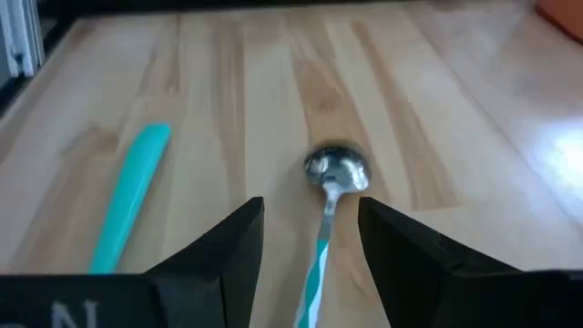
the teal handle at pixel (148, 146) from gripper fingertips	12.9 cm
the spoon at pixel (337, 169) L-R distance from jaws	right by 1.6 cm
